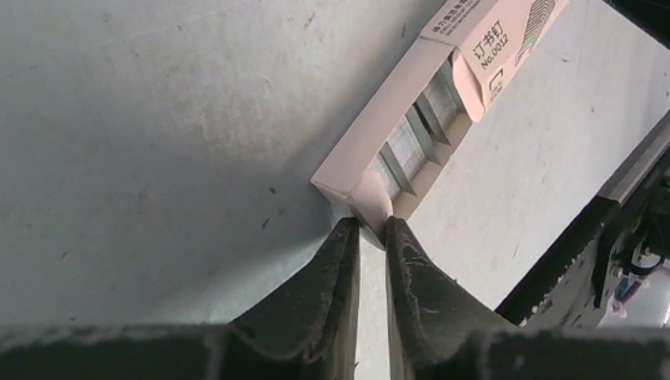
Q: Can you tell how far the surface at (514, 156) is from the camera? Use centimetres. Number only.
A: 22.7
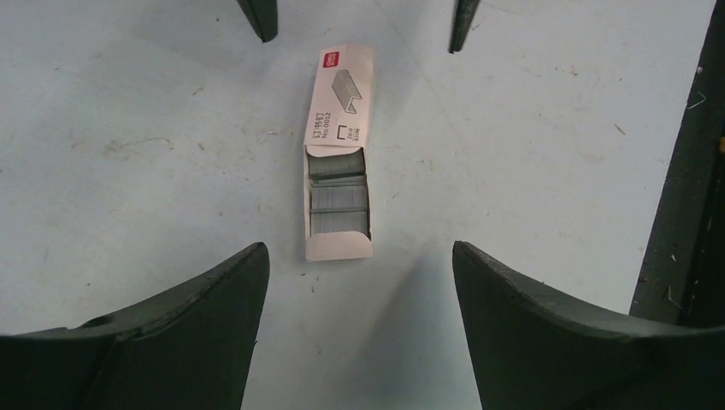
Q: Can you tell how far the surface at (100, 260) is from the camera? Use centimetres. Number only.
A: 18.1
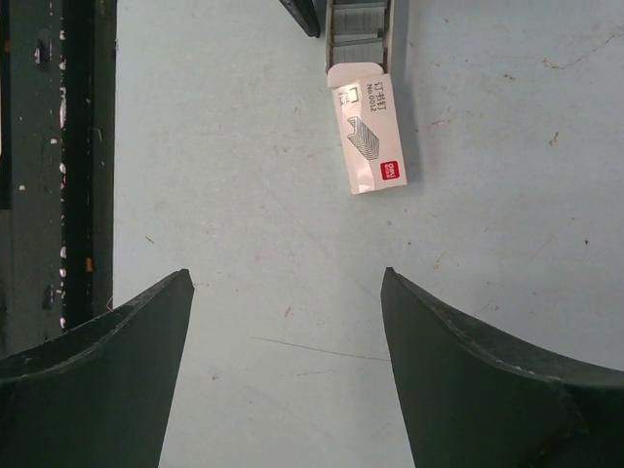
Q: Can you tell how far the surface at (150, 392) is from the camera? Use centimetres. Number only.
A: 10.4
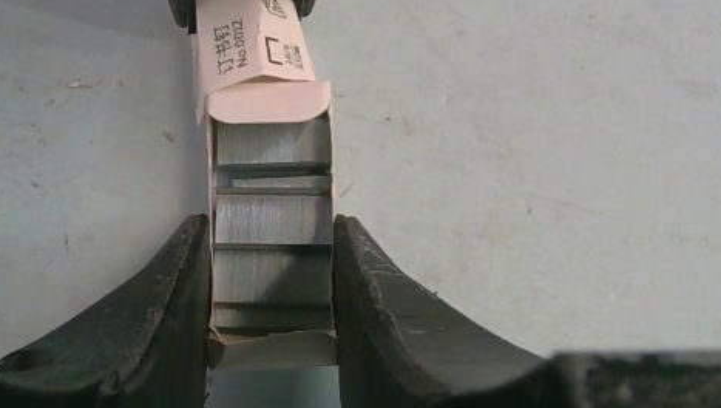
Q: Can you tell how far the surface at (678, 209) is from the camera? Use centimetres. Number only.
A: 17.1
